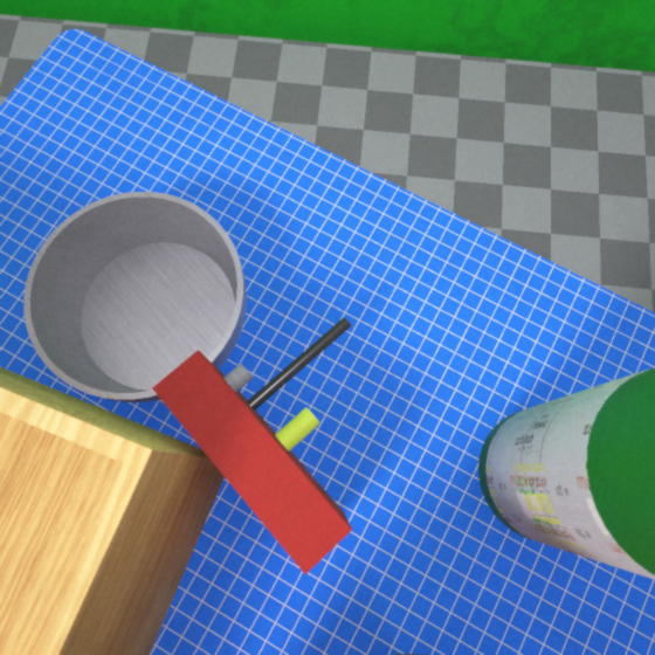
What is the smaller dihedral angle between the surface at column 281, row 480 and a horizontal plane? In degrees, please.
0
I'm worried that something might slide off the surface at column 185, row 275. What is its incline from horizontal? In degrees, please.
0
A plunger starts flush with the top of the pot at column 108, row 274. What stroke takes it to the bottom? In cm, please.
4
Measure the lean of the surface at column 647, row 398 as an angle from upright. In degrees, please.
26
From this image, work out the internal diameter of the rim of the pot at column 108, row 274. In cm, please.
10
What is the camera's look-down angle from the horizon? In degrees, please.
75
